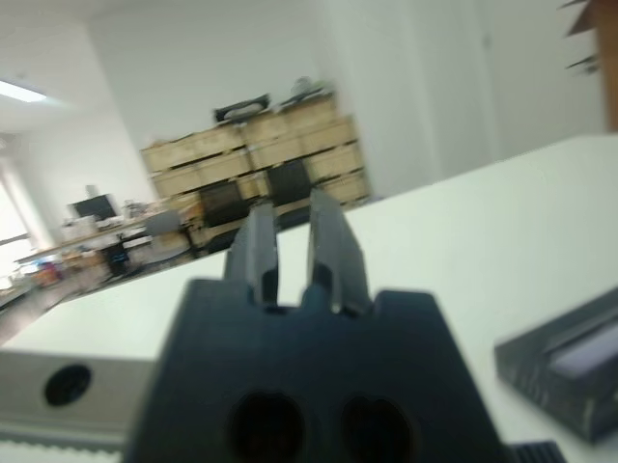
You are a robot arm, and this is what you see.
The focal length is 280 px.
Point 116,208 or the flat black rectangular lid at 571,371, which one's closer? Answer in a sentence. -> Of point 116,208 and the flat black rectangular lid at 571,371, the one nearer the lens is the flat black rectangular lid at 571,371.
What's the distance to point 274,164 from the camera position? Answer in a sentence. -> Point 274,164 lies at roughly 2.76 metres from the camera.
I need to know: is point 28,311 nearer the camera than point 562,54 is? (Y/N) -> N
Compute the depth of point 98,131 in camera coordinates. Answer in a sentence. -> Point 98,131 is at a depth of 2.96 metres.
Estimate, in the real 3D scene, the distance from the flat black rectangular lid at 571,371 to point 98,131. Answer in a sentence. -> The Euclidean distance from the flat black rectangular lid at 571,371 to point 98,131 measures 3.73 metres.
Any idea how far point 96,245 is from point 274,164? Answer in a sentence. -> The estimated distance from point 274,164 to point 96,245 is 2.08 metres.
